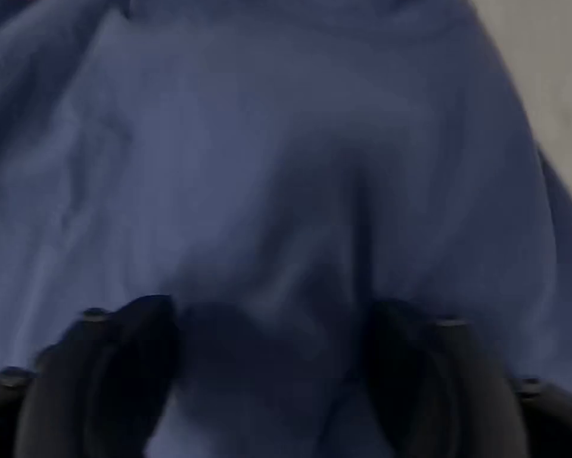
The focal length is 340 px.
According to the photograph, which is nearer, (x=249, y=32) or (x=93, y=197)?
(x=93, y=197)

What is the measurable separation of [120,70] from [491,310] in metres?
0.203

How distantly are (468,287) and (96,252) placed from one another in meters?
0.144

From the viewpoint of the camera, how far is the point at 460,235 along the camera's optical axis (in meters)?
0.120

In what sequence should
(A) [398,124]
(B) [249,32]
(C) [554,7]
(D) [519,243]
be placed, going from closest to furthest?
(D) [519,243], (A) [398,124], (B) [249,32], (C) [554,7]

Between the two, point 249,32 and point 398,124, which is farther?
point 249,32

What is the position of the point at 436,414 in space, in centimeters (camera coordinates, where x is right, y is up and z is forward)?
(3.3, -4.4, 6.7)

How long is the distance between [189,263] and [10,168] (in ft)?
0.382

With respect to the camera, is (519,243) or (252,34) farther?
(252,34)

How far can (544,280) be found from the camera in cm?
11.2

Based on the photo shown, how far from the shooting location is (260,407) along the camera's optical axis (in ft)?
0.351

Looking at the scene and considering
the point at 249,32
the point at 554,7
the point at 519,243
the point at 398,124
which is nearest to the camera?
the point at 519,243

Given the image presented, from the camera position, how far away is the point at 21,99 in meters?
0.144

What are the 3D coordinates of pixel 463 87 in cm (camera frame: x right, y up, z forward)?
(9.5, 6.9, 15.2)

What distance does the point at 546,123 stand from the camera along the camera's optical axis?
148 millimetres

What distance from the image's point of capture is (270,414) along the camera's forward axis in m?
0.106

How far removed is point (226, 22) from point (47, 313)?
6.86 inches

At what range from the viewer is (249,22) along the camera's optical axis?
165mm

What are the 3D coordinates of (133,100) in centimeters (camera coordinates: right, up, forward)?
(-7.4, 6.0, 14.5)

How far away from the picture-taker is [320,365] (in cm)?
11.2

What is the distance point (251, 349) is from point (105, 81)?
5.81 inches

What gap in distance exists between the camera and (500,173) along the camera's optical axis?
0.420 feet

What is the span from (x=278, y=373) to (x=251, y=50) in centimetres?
14.2
